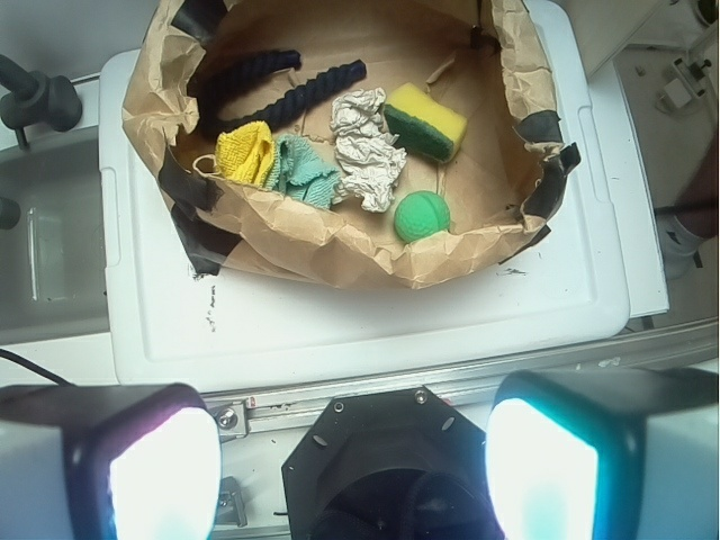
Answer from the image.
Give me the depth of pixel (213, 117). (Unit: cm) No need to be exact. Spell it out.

thirty centimetres

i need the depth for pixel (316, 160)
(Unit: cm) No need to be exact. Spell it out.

twenty-eight centimetres

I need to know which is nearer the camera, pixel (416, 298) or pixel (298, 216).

pixel (298, 216)

